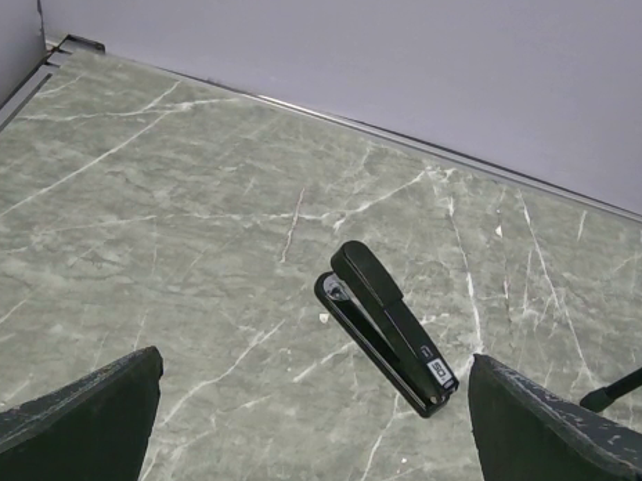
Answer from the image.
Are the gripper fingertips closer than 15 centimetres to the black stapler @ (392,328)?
no
